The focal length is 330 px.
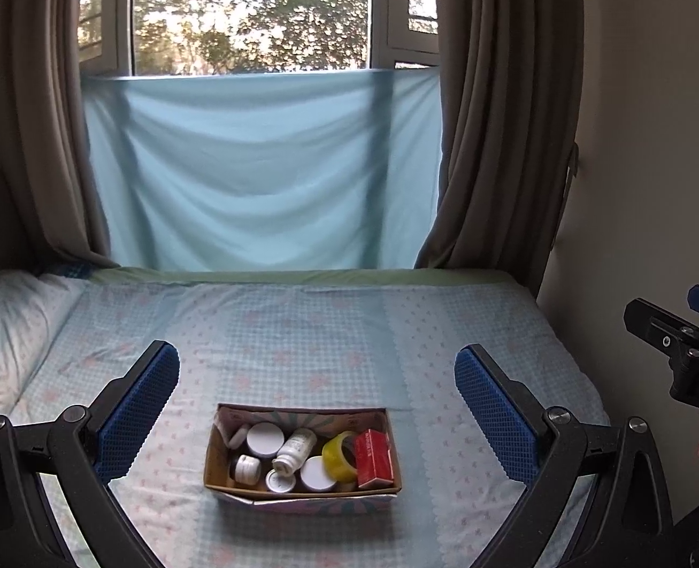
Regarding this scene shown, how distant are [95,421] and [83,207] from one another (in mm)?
1242

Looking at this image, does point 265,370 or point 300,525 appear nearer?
point 300,525

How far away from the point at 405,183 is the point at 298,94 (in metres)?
0.491

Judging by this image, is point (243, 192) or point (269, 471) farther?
point (243, 192)

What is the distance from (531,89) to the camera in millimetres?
760

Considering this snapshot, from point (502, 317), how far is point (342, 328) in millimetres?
485

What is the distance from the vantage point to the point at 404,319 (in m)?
0.908

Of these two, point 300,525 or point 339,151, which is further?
point 339,151

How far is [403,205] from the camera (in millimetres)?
1201

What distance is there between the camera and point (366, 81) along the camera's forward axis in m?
0.920

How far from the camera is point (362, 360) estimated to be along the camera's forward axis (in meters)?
0.790

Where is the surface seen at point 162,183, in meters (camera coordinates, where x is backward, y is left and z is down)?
(-1.031, 0.687, -0.362)

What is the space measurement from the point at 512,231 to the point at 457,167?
37.0 cm

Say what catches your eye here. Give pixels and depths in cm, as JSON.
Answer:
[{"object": "bed", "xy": [318, 330], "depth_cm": 85.9}, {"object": "red carton", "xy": [374, 459], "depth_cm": 50.0}, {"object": "cardboard box", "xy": [302, 496], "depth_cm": 43.5}, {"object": "yellow tape roll", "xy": [339, 454], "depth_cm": 51.4}]

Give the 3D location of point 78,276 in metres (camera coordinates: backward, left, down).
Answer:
(-0.871, 0.944, -0.001)

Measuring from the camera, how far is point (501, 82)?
0.724m

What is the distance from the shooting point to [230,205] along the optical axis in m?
1.117

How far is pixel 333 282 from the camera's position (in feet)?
3.352
